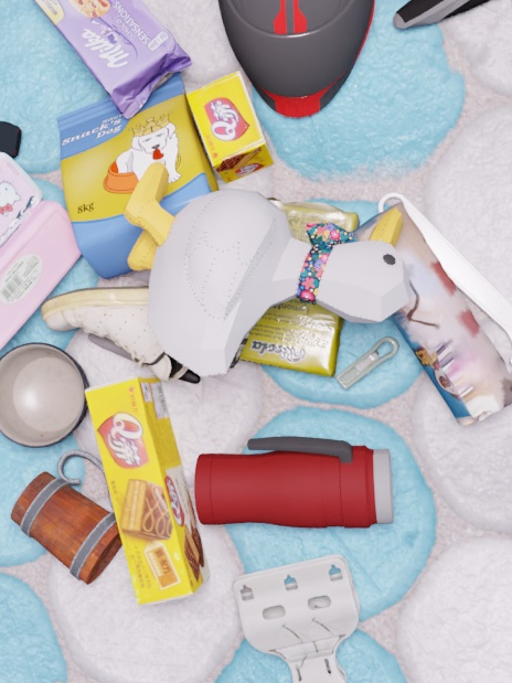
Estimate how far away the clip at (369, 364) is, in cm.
107.6
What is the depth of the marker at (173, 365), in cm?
113.6
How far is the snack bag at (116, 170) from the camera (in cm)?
111.2
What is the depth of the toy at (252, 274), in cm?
94.0
